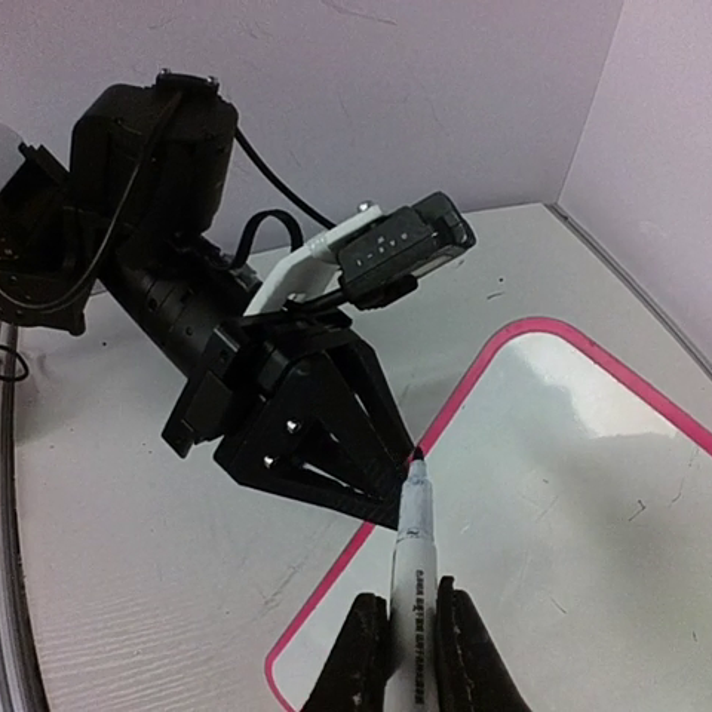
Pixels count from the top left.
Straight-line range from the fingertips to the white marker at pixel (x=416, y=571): 0.3 in.
